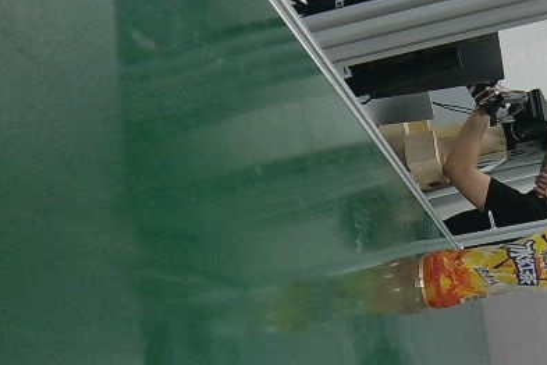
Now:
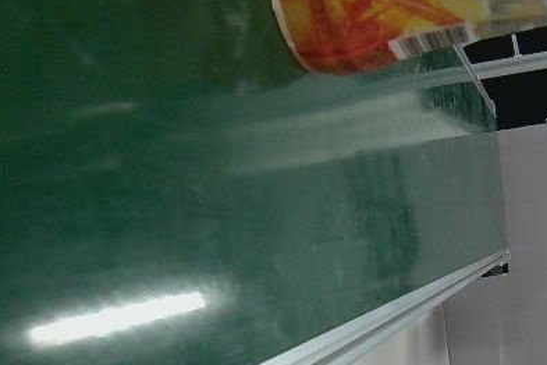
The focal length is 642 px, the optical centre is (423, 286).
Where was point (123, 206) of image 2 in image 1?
[339, 351]
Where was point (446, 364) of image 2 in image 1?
out of view
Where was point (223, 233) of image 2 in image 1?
[361, 363]
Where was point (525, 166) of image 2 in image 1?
[505, 317]
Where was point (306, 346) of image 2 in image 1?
out of view
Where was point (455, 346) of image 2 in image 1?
out of view
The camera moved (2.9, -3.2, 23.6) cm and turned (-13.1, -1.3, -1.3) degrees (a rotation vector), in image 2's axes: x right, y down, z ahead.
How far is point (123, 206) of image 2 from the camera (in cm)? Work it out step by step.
In image 1: (339, 351)
Lens distortion: small
Without the rotation = (339, 351) rotated by (13.1, 1.3, 1.3) degrees = (354, 202)
Disparity in x = 354 - 123 = 231 px
Pixels from centre = 354 - 423 = -69 px
Depth = (focal length · move right - pixels from centre · move ahead) / disparity = (642 · 2.9 - (-69) · 23.6) / 231 = (1861.8 - (-1628.4)) / 231 = 3490.2 / 231 = 15.1 cm
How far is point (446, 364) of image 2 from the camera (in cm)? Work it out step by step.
In image 1: out of view, so can't triangulate
Depth by eye ≈ 154.5 cm
